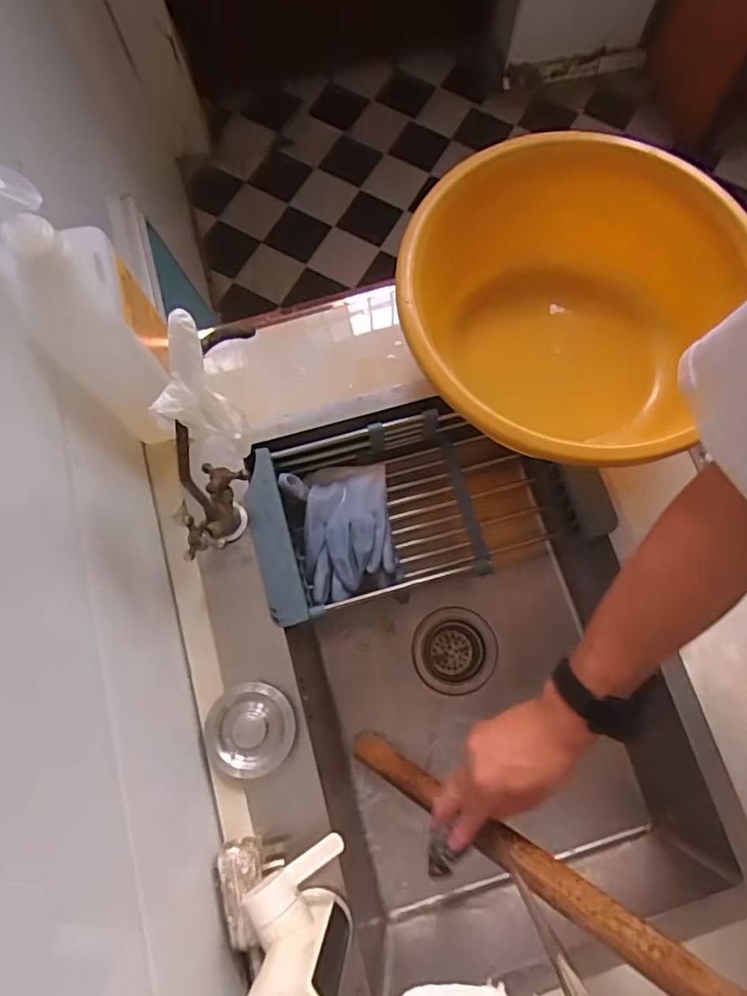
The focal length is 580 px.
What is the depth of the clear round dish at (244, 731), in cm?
55.8
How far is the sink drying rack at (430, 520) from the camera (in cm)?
65.7
